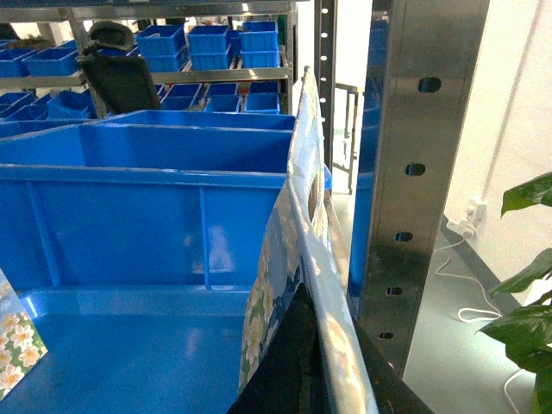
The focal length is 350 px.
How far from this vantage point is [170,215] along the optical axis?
0.39 m

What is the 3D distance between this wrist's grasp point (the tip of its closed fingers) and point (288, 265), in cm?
1.7

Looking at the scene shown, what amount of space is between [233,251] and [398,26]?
302 millimetres

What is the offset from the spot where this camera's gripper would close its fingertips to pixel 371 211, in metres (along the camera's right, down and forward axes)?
(0.050, -0.025, 0.130)

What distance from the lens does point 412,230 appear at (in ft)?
0.77

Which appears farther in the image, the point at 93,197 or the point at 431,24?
the point at 93,197

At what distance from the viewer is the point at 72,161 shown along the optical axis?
0.67m

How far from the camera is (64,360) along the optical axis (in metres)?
0.36

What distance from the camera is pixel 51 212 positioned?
0.38 metres

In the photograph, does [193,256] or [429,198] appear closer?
[429,198]

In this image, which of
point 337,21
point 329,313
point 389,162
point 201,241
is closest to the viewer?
point 329,313

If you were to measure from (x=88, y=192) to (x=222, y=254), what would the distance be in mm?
163

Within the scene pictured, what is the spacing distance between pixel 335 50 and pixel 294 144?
31.49 inches

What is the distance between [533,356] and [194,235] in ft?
3.21

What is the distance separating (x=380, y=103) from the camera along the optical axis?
0.647 feet

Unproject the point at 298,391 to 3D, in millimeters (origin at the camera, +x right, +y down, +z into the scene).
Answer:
(3, 32, 62)

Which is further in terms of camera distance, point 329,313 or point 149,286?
point 149,286

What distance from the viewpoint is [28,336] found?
1.140ft

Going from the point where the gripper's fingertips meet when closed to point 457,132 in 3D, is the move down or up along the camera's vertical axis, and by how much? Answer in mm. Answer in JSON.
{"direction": "up", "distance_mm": 71}

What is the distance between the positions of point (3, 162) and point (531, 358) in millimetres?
1223

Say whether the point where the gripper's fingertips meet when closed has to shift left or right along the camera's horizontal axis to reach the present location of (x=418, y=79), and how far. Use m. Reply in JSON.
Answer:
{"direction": "right", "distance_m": 0.064}

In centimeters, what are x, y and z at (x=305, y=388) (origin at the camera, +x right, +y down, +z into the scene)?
(0.4, 3.2, 6.3)

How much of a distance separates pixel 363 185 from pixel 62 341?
36.7cm

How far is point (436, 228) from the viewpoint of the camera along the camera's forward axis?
238mm

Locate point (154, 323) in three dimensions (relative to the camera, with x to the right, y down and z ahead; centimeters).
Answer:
(-15.3, 12.8, 40.9)

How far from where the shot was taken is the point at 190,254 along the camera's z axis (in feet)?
1.36

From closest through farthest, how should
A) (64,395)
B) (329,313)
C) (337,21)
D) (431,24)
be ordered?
(329,313)
(431,24)
(64,395)
(337,21)
